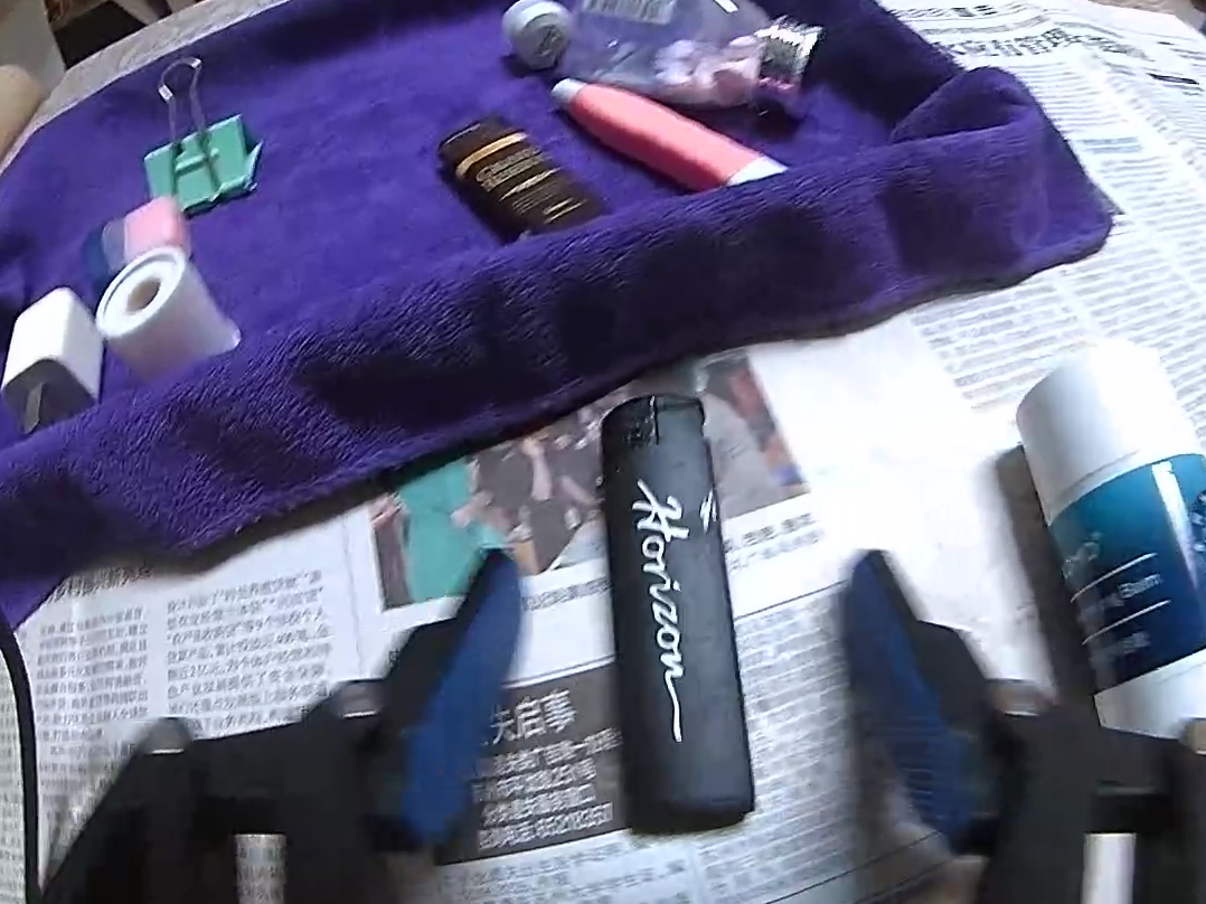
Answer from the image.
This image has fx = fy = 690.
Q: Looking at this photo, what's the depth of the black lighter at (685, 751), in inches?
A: approx. 3.8 in
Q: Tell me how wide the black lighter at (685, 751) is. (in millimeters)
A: approx. 20 mm
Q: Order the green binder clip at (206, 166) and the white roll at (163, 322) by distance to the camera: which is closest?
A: the white roll
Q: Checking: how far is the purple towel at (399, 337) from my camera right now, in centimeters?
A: approx. 11.7 cm
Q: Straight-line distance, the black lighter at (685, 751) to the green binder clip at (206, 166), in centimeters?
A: approx. 22.5 cm
